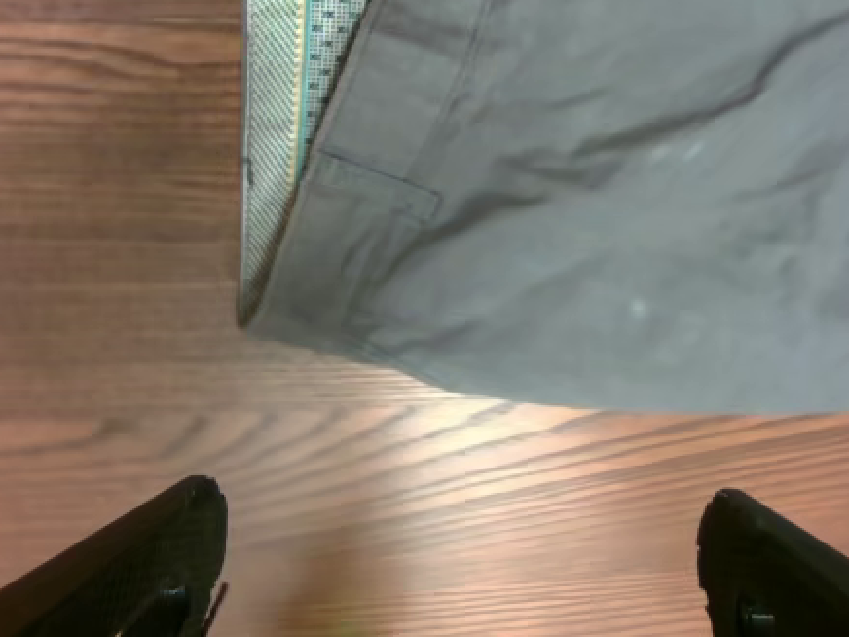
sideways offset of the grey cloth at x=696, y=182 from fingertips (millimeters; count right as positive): +98
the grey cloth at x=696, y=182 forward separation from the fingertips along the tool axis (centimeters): 19
